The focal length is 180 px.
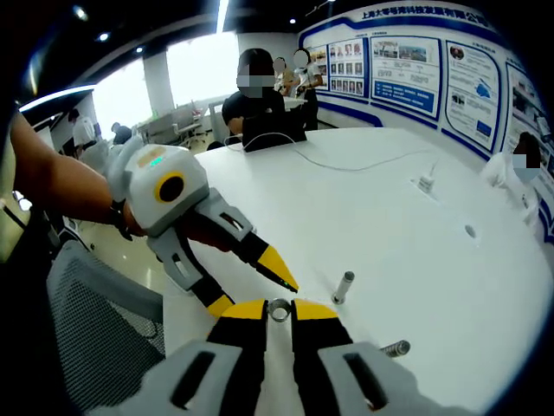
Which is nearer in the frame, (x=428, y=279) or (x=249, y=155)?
(x=428, y=279)

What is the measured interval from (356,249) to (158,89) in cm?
489.3

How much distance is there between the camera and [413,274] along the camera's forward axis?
0.681ft

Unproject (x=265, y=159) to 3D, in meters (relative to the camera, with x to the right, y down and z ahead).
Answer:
(-0.044, -0.162, 0.523)

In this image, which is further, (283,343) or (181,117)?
(181,117)

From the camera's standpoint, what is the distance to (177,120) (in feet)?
10.468

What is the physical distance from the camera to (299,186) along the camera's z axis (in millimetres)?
396

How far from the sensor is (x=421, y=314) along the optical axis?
0.158m

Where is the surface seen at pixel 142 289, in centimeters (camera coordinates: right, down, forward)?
(-19.8, 10.8, 19.0)

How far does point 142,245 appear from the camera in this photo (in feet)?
4.664

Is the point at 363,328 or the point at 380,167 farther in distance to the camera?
the point at 380,167

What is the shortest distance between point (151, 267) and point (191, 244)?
1377mm

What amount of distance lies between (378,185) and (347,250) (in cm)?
22.1

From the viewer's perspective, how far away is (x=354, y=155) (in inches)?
20.19

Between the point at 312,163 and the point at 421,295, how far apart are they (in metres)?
0.407

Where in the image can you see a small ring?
(279, 309)

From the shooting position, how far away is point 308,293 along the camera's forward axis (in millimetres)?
212

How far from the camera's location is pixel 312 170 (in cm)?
44.9
